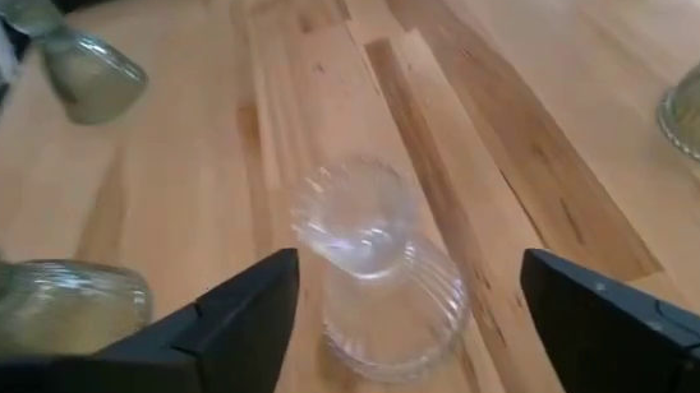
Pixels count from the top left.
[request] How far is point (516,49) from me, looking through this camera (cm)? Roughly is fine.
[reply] Approximately 27 centimetres.
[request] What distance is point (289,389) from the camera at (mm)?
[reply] Approximately 182 millimetres.
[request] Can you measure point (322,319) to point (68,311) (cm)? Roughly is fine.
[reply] Approximately 12 centimetres.
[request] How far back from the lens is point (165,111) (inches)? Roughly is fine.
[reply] Approximately 13 inches.
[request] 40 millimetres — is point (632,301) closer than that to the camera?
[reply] No.
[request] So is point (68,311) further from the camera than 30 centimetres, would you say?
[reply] No.
